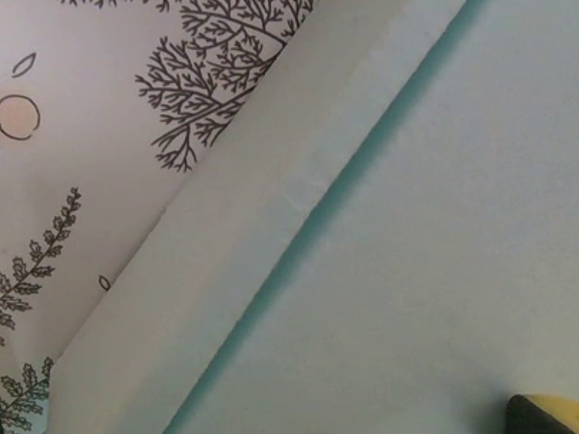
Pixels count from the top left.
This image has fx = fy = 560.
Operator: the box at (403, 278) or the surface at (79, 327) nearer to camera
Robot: box at (403, 278)
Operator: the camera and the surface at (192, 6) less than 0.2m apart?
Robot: yes
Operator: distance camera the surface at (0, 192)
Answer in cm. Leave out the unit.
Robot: 9.1
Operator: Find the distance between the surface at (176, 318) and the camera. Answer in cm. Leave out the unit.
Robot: 6.8
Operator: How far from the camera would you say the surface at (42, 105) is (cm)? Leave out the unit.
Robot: 9.1
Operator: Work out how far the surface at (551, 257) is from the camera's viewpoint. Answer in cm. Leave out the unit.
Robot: 9.2
